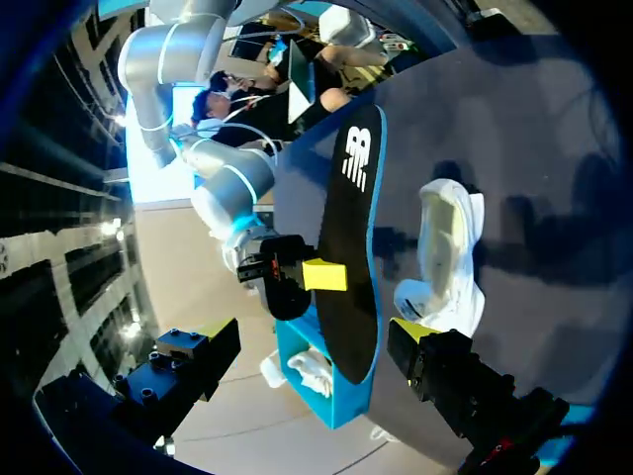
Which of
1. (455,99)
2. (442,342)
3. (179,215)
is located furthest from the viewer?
(179,215)

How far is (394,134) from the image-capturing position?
1.281 feet

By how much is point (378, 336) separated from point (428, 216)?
8.39 inches

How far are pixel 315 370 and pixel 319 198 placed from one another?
0.568 metres

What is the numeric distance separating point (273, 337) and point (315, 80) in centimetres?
282.2

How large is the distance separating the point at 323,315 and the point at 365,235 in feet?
0.348

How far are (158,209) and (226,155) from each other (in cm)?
194.7

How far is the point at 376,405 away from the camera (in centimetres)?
46.9

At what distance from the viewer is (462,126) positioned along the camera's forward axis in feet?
0.841

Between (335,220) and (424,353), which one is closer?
(424,353)

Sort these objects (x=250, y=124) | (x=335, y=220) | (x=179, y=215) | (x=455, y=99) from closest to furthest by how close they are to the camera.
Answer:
(x=335, y=220) → (x=455, y=99) → (x=250, y=124) → (x=179, y=215)

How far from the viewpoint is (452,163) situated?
29.2 centimetres

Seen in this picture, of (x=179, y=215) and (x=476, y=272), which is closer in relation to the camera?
(x=476, y=272)

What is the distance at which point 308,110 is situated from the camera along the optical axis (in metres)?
0.974

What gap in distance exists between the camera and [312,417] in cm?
151.3

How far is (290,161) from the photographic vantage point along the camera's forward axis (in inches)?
32.45

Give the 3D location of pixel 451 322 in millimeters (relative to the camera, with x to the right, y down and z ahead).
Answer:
(205, 119, 248)

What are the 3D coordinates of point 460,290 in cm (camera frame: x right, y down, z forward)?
(19.5, 6.4, 22.5)

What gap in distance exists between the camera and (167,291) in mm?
1914

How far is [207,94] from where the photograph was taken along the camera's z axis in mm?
1023

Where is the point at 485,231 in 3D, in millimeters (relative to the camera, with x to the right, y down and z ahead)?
(275, -18, 255)

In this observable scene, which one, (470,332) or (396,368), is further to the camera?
(396,368)

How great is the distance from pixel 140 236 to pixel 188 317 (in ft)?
3.618
